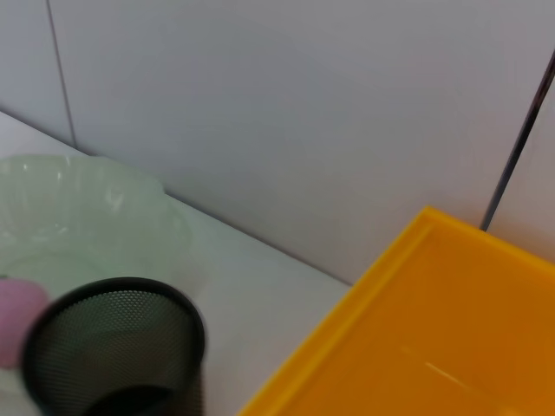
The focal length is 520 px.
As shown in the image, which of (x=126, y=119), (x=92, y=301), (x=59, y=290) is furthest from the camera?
(x=126, y=119)

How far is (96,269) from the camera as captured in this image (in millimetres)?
410

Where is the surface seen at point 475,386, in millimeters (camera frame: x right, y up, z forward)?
(132, -122, 365)

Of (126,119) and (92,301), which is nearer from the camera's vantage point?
(92,301)

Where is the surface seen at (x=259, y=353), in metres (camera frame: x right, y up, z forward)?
(-0.017, -0.102, 0.372)

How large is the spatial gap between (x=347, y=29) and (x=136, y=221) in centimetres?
23.2

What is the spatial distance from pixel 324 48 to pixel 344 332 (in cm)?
19.0

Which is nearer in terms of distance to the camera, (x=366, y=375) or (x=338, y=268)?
(x=366, y=375)

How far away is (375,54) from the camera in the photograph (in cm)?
32.6

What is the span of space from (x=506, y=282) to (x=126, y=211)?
11.69 inches

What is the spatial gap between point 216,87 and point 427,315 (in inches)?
9.09

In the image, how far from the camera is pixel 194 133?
0.45 meters

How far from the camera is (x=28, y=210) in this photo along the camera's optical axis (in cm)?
42.4

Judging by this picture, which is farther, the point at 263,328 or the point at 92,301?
the point at 263,328

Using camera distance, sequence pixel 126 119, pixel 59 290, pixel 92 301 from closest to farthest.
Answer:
pixel 92 301, pixel 59 290, pixel 126 119

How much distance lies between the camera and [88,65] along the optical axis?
0.48 m

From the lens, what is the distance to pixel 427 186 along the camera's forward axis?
353mm

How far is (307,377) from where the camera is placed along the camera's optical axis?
0.22 m

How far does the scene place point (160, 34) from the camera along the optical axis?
1.351ft

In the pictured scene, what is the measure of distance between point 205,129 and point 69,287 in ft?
0.53

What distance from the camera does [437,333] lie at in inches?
14.38

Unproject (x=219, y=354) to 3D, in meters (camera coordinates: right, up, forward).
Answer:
(-0.044, -0.102, 0.368)

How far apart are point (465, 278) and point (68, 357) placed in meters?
0.23
